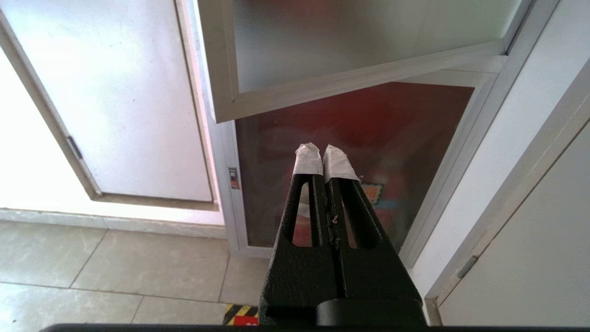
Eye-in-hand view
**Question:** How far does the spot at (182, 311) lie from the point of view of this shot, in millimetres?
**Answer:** It's about 1135 mm away.

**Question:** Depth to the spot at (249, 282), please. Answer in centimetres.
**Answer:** I'd estimate 124.6 cm.

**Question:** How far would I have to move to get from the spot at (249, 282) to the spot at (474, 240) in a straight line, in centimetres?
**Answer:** It comes to 86.4 cm.

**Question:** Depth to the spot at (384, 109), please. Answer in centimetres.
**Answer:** Close to 72.2 cm.

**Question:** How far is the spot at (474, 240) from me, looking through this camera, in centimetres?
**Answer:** Its depth is about 80.3 cm.

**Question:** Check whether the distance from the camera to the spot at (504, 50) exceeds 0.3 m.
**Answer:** Yes

